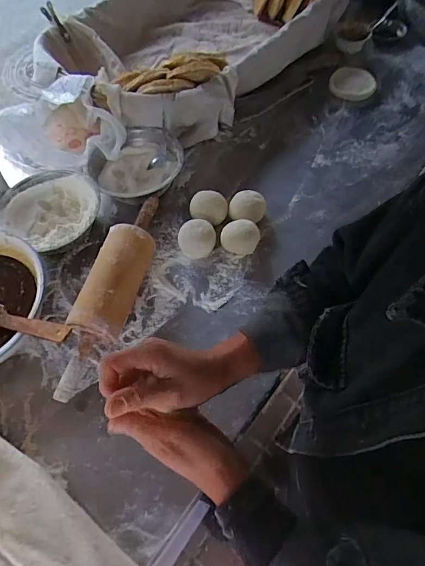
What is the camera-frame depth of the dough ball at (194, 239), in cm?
70.5
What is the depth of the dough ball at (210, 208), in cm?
73.5
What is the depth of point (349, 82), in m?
0.938
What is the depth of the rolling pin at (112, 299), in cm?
63.0
